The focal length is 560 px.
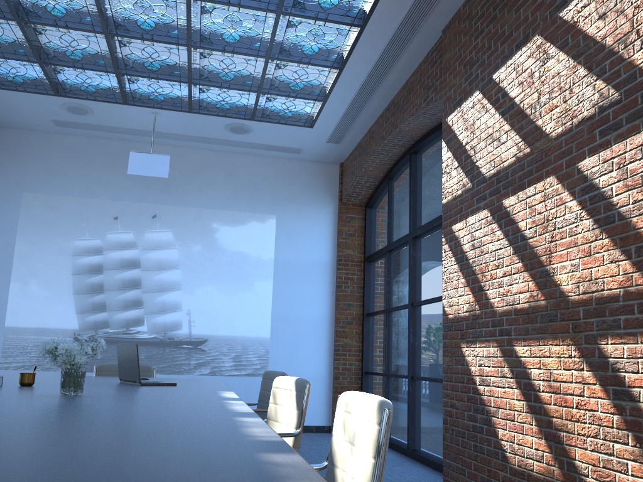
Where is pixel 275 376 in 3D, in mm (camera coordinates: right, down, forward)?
(-375, 918, 4517)

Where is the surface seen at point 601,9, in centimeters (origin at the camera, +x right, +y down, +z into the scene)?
(149, -135, 295)

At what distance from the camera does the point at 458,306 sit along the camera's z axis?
433 centimetres

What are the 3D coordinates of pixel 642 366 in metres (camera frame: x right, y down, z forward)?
(1.45, 0.47, 2.52)

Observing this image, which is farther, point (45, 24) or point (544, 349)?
point (45, 24)

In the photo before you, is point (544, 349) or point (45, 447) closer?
point (45, 447)

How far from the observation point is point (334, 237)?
27.5 feet

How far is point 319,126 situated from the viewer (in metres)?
7.21

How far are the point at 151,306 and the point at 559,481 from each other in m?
5.92

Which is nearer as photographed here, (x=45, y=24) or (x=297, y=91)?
(x=45, y=24)

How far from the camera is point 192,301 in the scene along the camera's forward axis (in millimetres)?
7791

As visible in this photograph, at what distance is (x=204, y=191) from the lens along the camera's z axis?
8.07 metres

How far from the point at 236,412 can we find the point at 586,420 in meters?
1.81

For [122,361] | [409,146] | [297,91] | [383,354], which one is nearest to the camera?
[122,361]

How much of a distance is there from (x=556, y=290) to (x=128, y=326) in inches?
234

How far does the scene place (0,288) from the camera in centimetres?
728

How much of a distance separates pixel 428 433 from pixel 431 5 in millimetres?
4140

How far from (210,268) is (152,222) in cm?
103

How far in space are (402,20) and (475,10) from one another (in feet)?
2.30

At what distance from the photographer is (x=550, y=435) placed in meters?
3.12

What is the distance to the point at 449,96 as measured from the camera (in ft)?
15.6

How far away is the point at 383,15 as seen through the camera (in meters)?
4.84

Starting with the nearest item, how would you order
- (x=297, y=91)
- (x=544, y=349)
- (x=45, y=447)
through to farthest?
1. (x=45, y=447)
2. (x=544, y=349)
3. (x=297, y=91)
